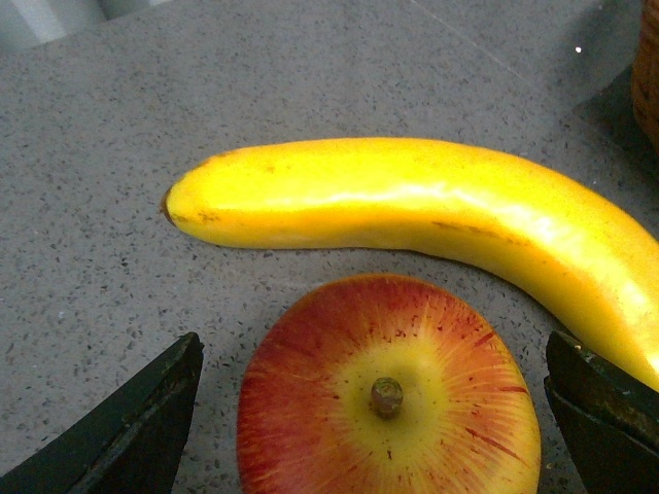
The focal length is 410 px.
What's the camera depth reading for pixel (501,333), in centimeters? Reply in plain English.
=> Roughly 14.8 cm from the viewpoint.
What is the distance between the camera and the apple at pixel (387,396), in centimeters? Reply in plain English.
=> About 8.0 cm from the camera.
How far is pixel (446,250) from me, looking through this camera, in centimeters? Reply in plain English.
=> Pixel (446,250) sits about 14.9 cm away.
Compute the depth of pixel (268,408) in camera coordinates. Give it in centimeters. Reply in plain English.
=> It's about 8.2 cm away.
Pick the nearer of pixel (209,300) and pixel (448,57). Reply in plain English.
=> It looks like pixel (209,300) is nearer.
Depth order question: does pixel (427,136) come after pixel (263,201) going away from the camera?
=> yes
